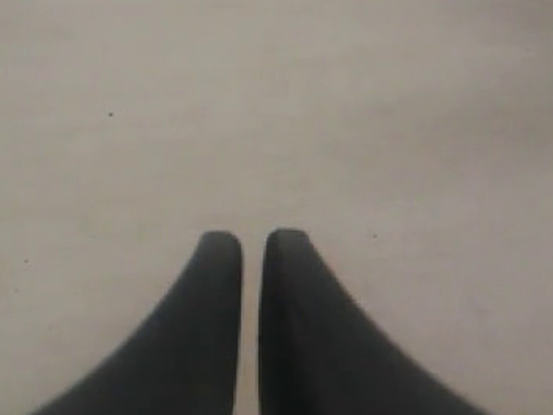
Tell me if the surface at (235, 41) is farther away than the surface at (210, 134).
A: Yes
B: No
A

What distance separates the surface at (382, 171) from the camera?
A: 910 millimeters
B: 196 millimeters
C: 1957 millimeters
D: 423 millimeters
D

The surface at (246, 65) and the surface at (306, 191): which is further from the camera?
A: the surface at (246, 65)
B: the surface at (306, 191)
A

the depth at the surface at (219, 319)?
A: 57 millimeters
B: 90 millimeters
B

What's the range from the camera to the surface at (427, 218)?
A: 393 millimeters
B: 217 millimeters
A

